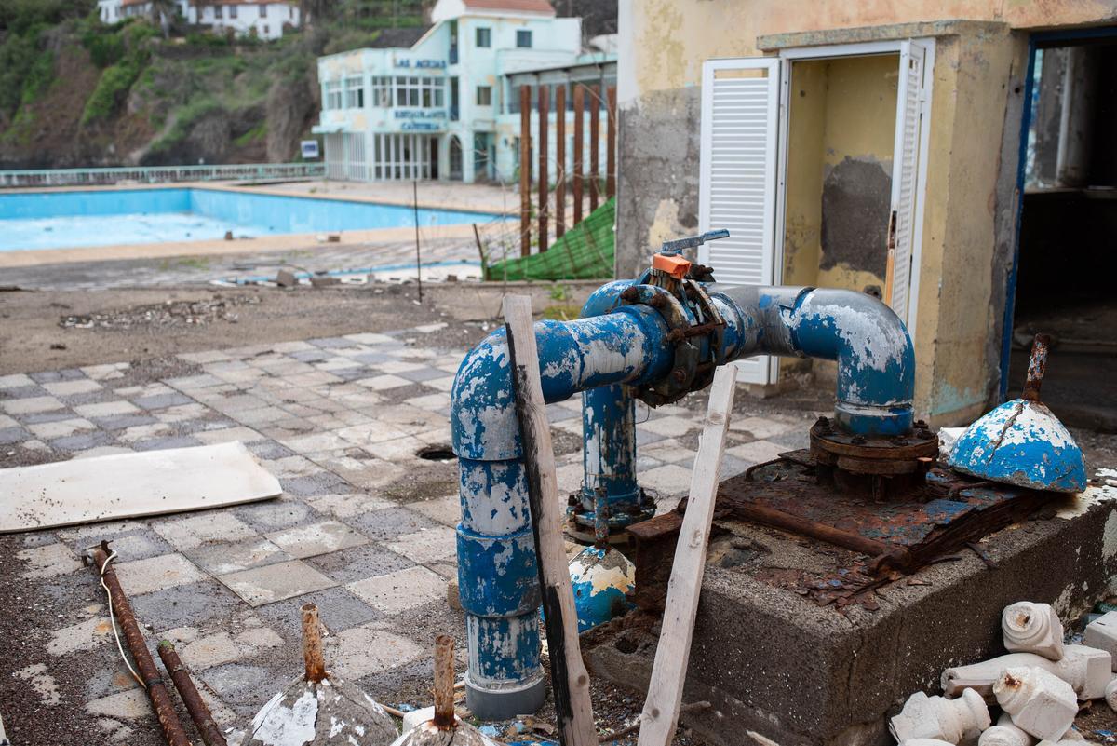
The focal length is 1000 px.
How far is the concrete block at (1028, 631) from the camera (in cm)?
332.6
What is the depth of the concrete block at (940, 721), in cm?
304.9
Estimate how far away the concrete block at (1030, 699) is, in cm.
304.9
